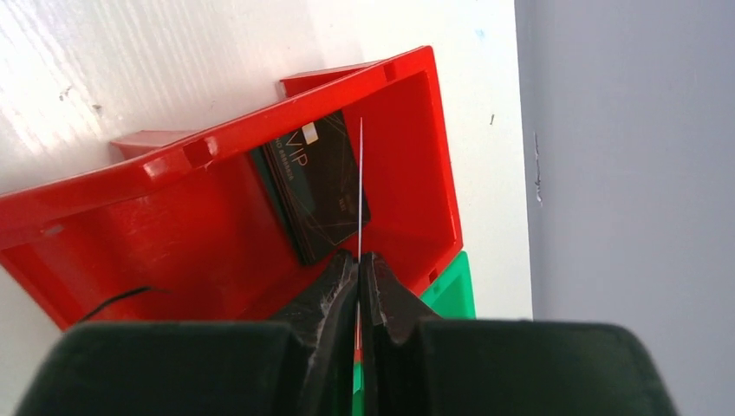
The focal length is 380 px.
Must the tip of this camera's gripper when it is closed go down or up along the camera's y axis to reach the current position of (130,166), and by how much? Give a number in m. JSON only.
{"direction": "up", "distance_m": 0.029}

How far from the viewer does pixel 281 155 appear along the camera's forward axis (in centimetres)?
20.3

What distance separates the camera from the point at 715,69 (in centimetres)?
33.7

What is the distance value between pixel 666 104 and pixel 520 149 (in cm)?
14.5

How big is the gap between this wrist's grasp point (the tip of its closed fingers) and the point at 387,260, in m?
0.080

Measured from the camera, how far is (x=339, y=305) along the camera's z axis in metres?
0.087

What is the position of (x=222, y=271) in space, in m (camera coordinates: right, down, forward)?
(-0.077, 0.035, 0.201)

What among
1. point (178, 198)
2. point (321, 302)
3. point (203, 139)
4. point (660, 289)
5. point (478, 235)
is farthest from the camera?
point (660, 289)

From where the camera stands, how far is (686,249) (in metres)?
0.417

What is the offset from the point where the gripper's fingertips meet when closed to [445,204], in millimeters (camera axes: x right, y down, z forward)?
(48, -20, 60)

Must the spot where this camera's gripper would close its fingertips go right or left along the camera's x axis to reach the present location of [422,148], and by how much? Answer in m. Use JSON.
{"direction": "right", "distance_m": 0.033}

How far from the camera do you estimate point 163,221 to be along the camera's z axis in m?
0.176

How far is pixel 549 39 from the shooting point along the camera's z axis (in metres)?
0.419

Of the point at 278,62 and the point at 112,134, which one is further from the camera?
the point at 278,62

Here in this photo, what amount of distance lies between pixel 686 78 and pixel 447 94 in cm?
23.7

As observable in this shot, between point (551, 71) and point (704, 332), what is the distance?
0.360m

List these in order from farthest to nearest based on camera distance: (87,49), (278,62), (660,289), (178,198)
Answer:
(660,289) > (278,62) > (178,198) > (87,49)

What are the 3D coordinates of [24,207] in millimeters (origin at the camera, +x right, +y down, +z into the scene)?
(-98, 0, 106)

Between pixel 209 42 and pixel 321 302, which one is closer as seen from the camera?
pixel 321 302

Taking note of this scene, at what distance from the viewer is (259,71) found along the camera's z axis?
201 mm

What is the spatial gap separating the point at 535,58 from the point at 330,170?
13.37 inches

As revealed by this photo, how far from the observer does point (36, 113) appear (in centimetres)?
13.9

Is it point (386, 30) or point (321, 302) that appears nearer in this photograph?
point (321, 302)

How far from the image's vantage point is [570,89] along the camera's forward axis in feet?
1.406

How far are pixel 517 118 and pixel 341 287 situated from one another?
404 mm

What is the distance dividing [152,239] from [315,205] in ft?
0.287

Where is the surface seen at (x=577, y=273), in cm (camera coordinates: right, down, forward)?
(30.2, 9.5, 52.6)
